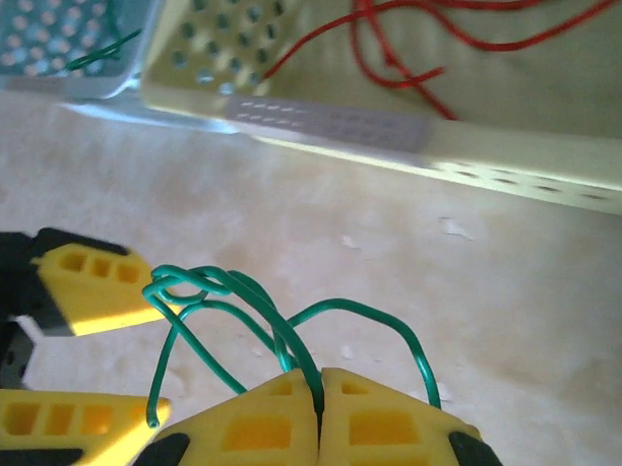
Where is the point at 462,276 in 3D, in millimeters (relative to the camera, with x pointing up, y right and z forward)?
(-19, 67, 174)

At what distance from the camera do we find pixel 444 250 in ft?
0.593

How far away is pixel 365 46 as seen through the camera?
0.219m

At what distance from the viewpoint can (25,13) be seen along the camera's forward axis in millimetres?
308

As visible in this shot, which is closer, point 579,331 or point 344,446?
point 344,446

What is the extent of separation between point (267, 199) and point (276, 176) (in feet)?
0.049

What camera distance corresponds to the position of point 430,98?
0.631ft

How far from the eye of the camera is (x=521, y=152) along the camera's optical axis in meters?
0.094

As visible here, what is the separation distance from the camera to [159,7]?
184mm

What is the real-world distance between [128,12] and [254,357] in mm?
323

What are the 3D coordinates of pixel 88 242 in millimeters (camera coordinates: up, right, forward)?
(-4, -107, 191)

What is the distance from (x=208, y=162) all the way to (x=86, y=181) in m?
0.147

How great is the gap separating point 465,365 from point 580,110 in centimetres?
11.4

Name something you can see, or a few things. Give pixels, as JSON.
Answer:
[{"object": "strand", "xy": [253, 310]}]

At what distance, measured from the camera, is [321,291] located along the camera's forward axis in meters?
0.209

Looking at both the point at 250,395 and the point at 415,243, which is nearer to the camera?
the point at 250,395

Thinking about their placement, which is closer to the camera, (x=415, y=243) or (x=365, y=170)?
(x=415, y=243)

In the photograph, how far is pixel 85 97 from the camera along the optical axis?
0.669ft
